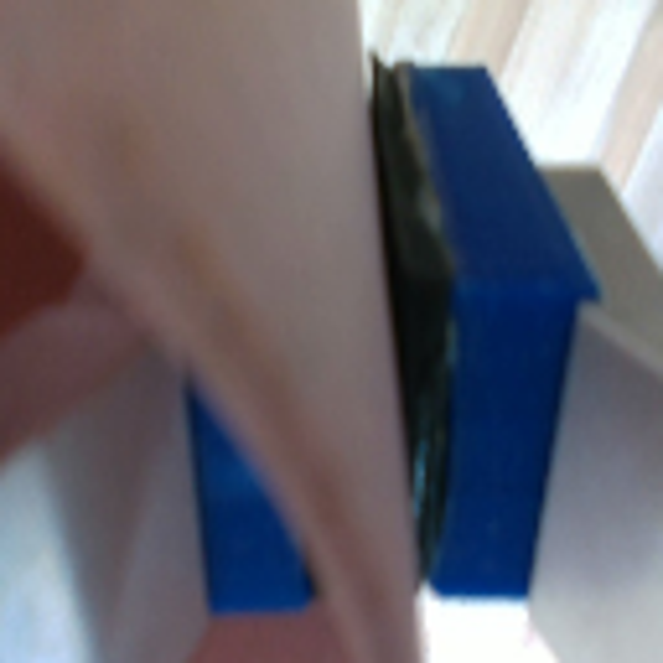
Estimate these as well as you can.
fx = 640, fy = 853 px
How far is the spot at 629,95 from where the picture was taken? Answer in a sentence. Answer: Along the camera's viewing axis, the spot at 629,95 is 38.8 centimetres out.
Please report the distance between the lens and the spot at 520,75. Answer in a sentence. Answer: The image puts the spot at 520,75 at a depth of 37.6 centimetres.
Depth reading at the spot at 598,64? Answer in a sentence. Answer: In this image, the depth of the spot at 598,64 is roughly 38.0 centimetres.
